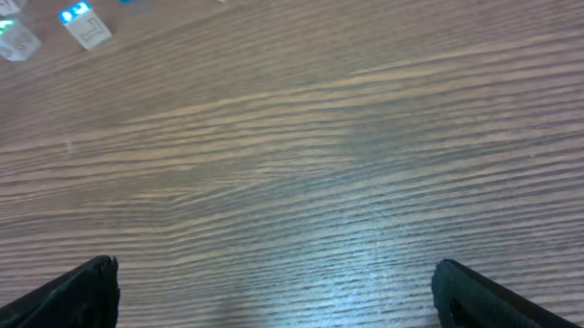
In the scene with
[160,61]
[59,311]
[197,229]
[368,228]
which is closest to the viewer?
[59,311]

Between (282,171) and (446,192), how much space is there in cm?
8.5

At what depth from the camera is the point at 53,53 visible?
1.042 feet

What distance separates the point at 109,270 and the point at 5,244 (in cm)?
17.8

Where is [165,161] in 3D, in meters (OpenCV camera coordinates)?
(-0.084, -0.002, 0.203)

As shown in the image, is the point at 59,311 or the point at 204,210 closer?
the point at 59,311

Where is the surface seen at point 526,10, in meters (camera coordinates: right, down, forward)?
(0.152, -0.100, 0.202)

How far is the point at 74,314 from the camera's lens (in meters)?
0.069

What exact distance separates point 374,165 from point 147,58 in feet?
0.730

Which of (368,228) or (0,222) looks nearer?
(368,228)

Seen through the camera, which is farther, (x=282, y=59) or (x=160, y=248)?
(x=282, y=59)

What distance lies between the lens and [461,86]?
181mm

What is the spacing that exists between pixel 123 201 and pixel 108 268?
0.123m

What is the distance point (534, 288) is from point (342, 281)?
75 millimetres

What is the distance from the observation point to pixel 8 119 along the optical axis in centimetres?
27.1

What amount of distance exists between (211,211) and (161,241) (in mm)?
32

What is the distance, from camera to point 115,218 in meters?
0.187

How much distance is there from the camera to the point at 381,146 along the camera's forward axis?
17.2 centimetres

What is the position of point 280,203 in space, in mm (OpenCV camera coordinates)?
(-6, 21, 168)

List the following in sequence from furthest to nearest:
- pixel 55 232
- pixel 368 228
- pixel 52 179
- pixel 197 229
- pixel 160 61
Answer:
1. pixel 160 61
2. pixel 52 179
3. pixel 55 232
4. pixel 197 229
5. pixel 368 228

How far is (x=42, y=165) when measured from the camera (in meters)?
0.227

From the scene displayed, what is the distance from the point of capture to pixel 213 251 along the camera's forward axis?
162 millimetres

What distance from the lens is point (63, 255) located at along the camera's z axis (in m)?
0.181
